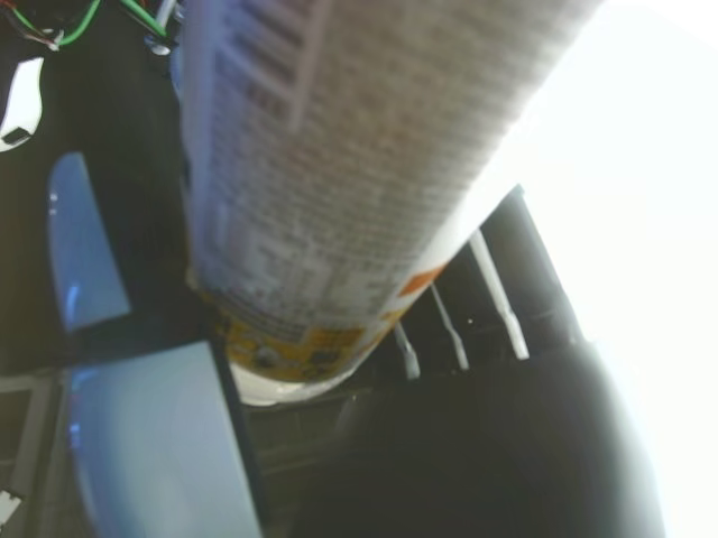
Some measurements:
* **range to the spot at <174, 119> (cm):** 49.0
